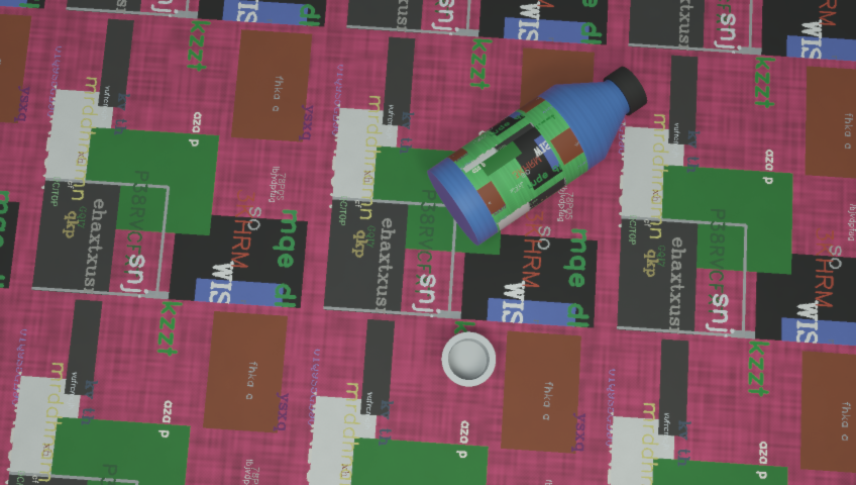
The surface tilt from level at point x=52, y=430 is 0°.
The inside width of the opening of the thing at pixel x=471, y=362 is 2.6 centimetres.
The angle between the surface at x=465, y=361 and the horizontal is 0°.
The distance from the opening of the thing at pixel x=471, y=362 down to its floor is 2.2 centimetres.
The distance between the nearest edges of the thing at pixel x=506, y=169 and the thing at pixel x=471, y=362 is 5.6 centimetres.
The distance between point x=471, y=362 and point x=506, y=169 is 13.0 centimetres.
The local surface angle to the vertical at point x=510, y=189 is 61°.
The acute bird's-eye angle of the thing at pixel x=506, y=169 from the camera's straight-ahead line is 56°.
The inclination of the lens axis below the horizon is 82°.
